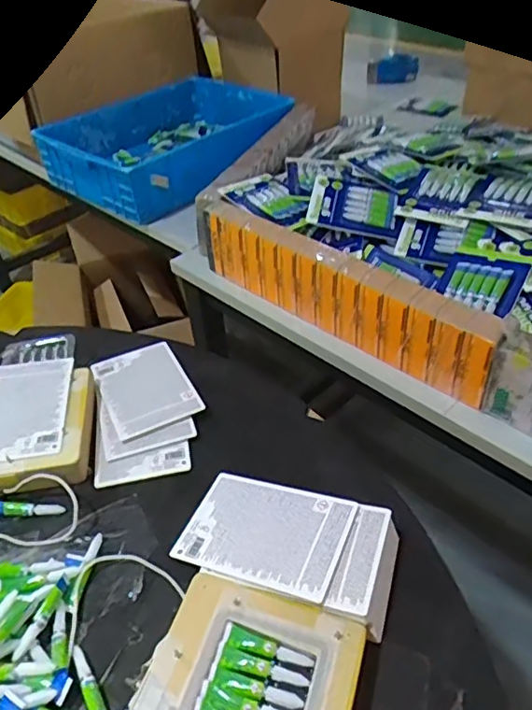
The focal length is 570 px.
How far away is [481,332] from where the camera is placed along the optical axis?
65.6 cm

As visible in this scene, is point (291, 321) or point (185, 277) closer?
point (291, 321)

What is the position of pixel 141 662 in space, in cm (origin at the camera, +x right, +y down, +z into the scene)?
(-11.5, 28.4, 52.2)

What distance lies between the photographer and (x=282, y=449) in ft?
2.251

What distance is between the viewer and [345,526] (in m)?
0.570

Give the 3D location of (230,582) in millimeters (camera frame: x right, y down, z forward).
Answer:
(-35, 218, 543)

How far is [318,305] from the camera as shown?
841mm

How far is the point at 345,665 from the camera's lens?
1.584 ft

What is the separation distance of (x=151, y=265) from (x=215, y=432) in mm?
1067

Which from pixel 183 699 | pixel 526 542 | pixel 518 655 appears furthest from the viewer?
pixel 526 542

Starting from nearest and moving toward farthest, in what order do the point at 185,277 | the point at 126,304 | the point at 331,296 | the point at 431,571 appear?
the point at 431,571 < the point at 331,296 < the point at 185,277 < the point at 126,304

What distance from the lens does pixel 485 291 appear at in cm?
77.3

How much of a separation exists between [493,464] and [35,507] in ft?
1.820

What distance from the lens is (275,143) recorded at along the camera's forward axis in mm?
1163

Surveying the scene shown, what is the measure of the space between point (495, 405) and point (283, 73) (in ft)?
3.857

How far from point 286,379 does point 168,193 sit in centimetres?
55.2

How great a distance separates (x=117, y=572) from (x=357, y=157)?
2.697 ft

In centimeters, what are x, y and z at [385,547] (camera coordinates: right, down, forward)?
(12.0, 19.2, 56.4)

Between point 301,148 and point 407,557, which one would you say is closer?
point 407,557

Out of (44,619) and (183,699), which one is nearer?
(183,699)

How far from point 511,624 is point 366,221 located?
3.140 feet

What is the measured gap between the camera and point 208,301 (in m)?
1.082

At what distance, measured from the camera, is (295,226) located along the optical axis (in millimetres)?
911
